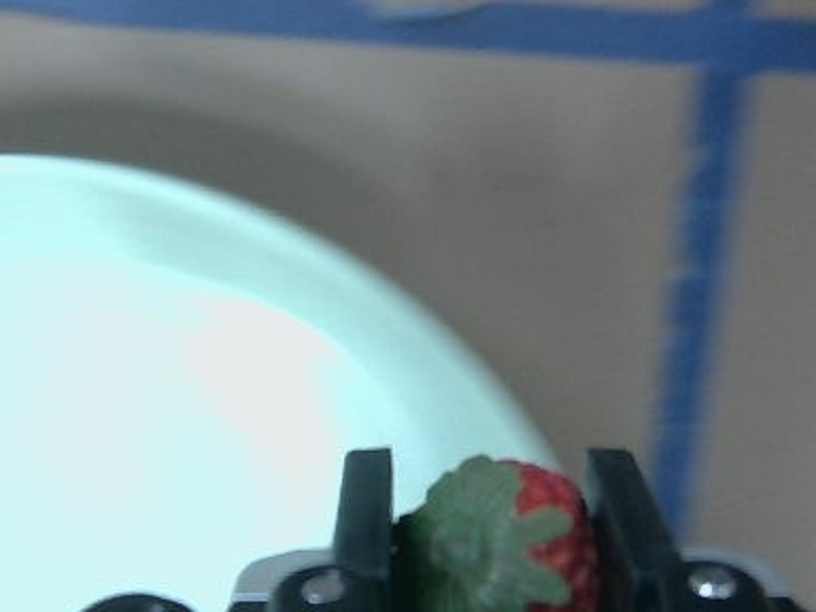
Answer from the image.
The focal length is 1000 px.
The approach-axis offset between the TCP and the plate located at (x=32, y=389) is 0.055 m.
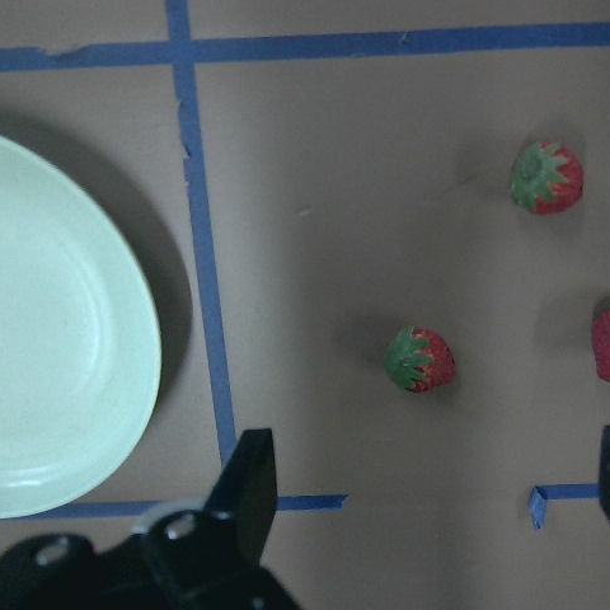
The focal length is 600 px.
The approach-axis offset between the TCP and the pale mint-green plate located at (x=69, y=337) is 0.133 m.
